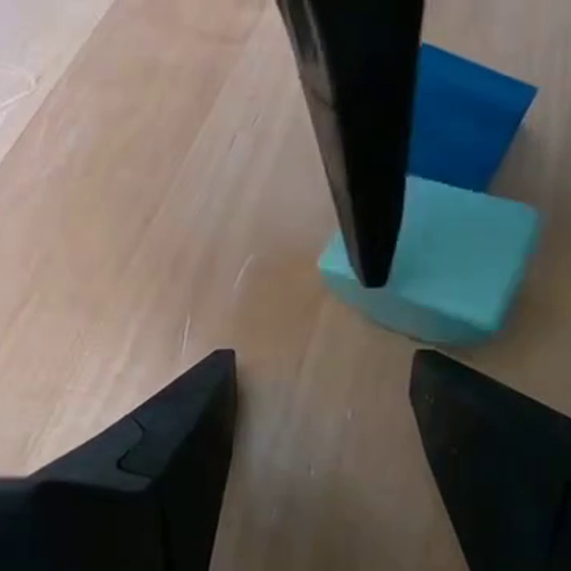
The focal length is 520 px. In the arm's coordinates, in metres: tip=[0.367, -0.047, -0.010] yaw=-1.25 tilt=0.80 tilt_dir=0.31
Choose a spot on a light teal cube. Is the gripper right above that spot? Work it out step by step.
Light teal cube: pixel (436, 252)
Spot straight below the gripper: (321, 380)
Error right in the picture: about 0.021 m
Error up in the picture: about 0.018 m
Picture right, in the arm's axes = (cos(yaw), sin(yaw)) = (cos(-1.25), sin(-1.25)) = (0.315, -0.949)
Picture up, in the arm's axes = (-sin(yaw), cos(yaw)) = (0.949, 0.315)
Move = error right * picture right + error up * picture up = 0.021 * (0.315, -0.949) + 0.018 * (0.949, 0.315) = (0.024, -0.014) m
New position = tip + move = (0.367, -0.047) + (0.024, -0.014) = (0.391, -0.061) m
Length of the move = sqrt(0.024^2 + (-0.014)^2) = 0.028 m
Lined up (within 0.02 m)? 0.028 >= 0.02, so no
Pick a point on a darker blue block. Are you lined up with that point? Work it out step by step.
Darker blue block: pixel (459, 110)
Spot straight below the gripper: (321, 380)
Error right in the picture: about 0.031 m
Error up in the picture: about 0.055 m
Picture right, in the arm's axes = (cos(yaw), sin(yaw)) = (cos(-1.25), sin(-1.25)) = (0.315, -0.949)
Picture up, in the arm's axes = (-sin(yaw), cos(yaw)) = (0.949, 0.315)
Move = error right * picture right + error up * picture up = 0.031 * (0.315, -0.949) + 0.055 * (0.949, 0.315) = (0.062, -0.012) m
New position = tip + move = (0.367, -0.047) + (0.062, -0.012) = (0.429, -0.059) m
Length of the move = sqrt(0.062^2 + (-0.012)^2) = 0.063 m
Lined up (within 0.02 m)? 0.063 >= 0.02, so no
